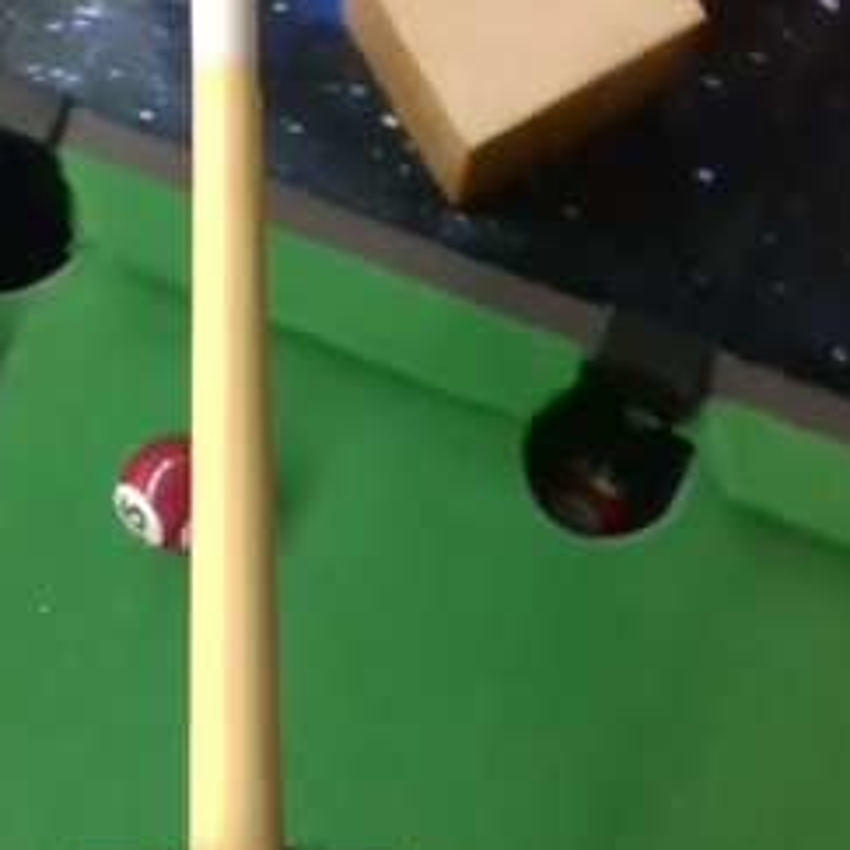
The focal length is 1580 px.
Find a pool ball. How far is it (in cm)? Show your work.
Pixel: (155, 473)
Endpoints: (150, 442), (150, 543)
Span in pixels = 543 - 442 = 101 px
Actual span ~ 2.1 cm
Depth = focal length * actual span / span in pixels = 1580 * 2.1 / 101 = 32.9 cm
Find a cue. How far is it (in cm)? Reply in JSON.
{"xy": [232, 487], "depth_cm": 18.4}
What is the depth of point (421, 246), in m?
0.327
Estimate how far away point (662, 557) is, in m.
0.336
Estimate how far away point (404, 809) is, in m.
0.336
